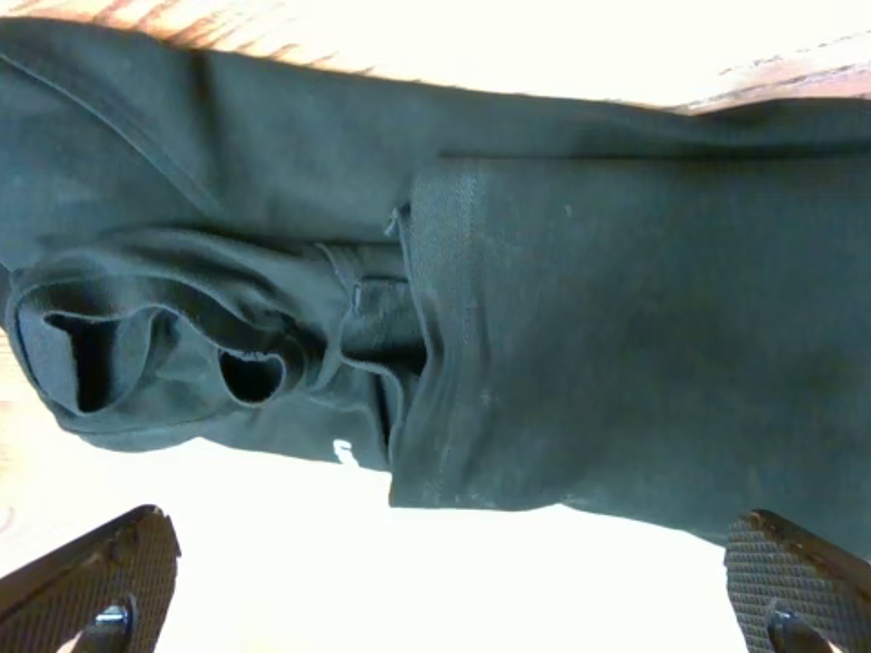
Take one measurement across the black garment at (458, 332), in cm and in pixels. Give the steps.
Real size ≈ 16.1 cm
Opposite edges: (443, 505), (481, 95)
Size in the image = √((481 − 443)² + (505 − 95)²) = 412 px
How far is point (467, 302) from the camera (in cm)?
21.6
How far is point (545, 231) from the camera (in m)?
0.202
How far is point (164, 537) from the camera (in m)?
0.093
